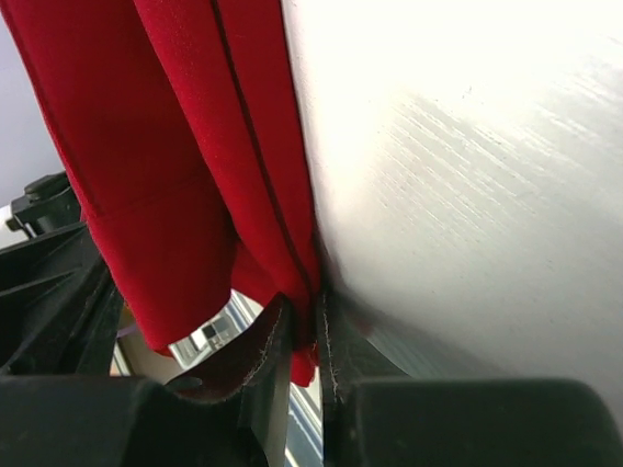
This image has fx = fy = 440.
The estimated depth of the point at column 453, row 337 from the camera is 9.4 cm.
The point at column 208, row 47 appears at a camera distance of 9.7 cm.
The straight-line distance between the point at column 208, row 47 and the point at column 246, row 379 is 7.1 cm.
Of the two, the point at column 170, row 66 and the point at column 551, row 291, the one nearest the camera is the point at column 551, row 291.
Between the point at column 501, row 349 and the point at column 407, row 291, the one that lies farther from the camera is the point at column 407, row 291.
